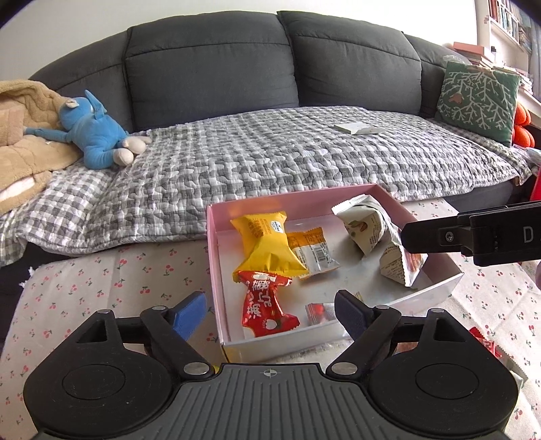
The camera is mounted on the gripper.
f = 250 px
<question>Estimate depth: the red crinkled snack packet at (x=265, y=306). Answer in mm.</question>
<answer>Close to 206 millimeters.</answer>
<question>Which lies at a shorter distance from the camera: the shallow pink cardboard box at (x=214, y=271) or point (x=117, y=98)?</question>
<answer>The shallow pink cardboard box at (x=214, y=271) is the nearer one.</answer>
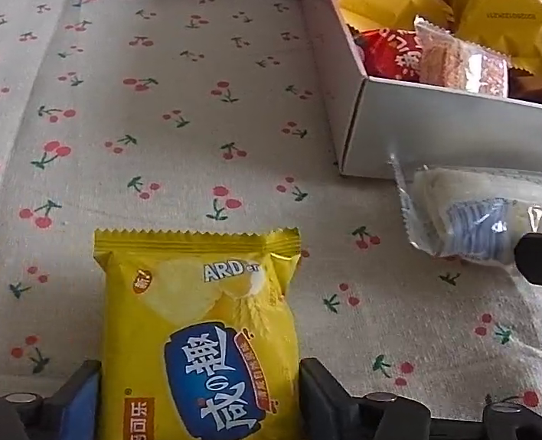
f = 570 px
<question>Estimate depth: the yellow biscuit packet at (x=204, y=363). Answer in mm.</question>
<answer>Close to 133 millimeters.</answer>
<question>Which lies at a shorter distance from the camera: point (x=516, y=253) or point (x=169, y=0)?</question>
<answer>Point (x=516, y=253) is the nearer one.</answer>
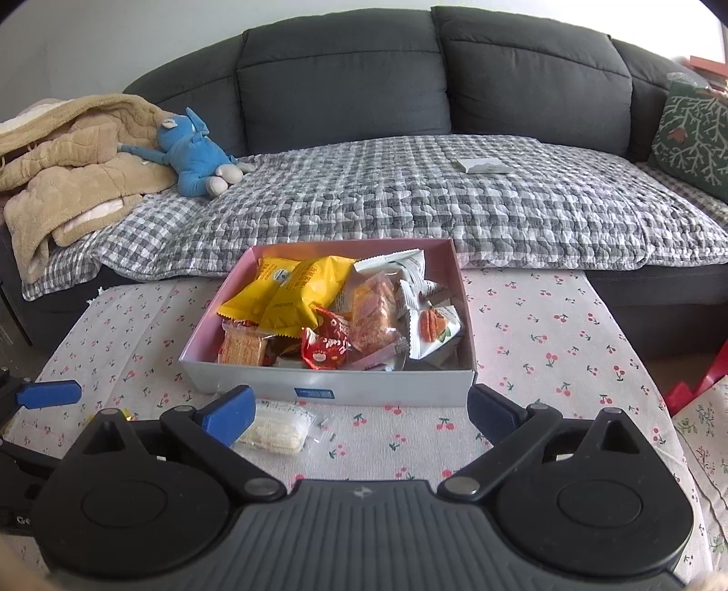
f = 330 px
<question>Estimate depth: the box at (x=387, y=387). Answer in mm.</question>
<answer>Close to 251 millimeters.</answer>
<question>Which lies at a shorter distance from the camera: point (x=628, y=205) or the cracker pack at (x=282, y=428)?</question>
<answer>The cracker pack at (x=282, y=428) is the nearer one.</answer>
